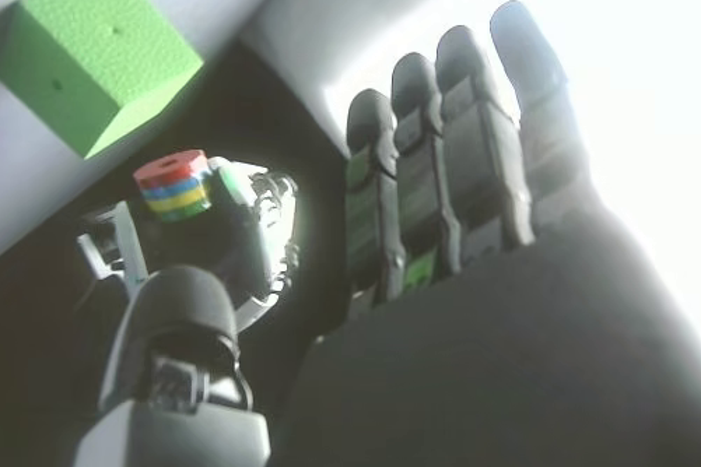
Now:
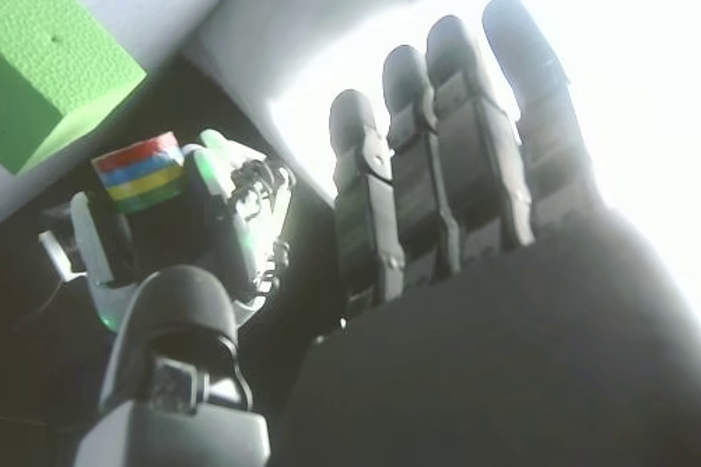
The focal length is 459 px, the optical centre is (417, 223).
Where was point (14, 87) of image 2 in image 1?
[78, 80]
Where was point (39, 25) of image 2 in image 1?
[101, 18]
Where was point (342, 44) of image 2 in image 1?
[400, 25]
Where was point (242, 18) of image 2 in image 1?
[301, 1]
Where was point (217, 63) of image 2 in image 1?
[276, 47]
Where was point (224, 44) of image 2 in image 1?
[283, 27]
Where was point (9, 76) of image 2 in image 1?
[72, 69]
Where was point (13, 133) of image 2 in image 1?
[78, 125]
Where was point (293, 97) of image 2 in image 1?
[349, 81]
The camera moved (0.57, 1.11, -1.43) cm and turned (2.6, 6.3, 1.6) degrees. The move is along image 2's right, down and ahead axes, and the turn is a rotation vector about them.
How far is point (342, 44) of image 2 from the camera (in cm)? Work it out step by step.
Same point in image 1: (400, 25)
Lens distortion: small
Corrected for the turn = (400, 25) rotated by (-2.6, -6.3, -1.6) degrees = (345, 49)
Shift in y = 49 - 44 = 5 px, too small to triangulate
Estimated depth ≈ 48.4 cm
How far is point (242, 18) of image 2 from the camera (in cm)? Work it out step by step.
Same point in image 1: (301, 1)
Lens distortion: small
Corrected for the turn = (301, 1) rotated by (-2.6, -6.3, -1.6) degrees = (243, 23)
Shift in y = 23 - 18 = 5 px, too small to triangulate
Estimated depth ≈ 49.6 cm
